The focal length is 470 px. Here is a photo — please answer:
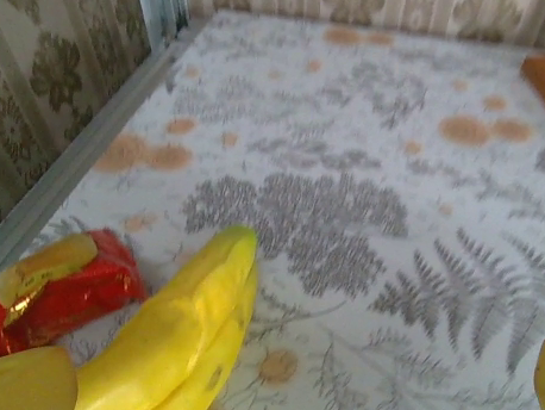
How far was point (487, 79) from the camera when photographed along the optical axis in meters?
0.430

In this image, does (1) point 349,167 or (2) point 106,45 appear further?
(2) point 106,45

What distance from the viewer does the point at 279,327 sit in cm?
26.6

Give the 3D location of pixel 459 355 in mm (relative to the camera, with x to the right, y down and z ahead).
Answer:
(103, 83, 250)

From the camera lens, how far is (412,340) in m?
0.258

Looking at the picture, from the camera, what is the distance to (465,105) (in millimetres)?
403

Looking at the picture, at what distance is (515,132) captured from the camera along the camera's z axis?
376 mm

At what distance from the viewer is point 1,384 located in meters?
0.078

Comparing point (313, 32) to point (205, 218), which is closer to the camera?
point (205, 218)

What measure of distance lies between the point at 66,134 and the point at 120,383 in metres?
0.324

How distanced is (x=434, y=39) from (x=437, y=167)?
20.2 centimetres

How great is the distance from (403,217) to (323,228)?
5.7cm

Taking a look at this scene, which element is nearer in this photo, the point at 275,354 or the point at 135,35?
the point at 275,354

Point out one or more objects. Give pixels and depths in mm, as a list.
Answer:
- banana toy (167, 352): 197 mm
- red wrapper (48, 285): 236 mm

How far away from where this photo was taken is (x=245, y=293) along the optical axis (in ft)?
0.813

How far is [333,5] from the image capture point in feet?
1.672

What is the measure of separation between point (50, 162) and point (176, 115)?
0.132 m

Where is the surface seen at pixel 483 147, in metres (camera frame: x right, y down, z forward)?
(0.171, -0.047, 0.365)
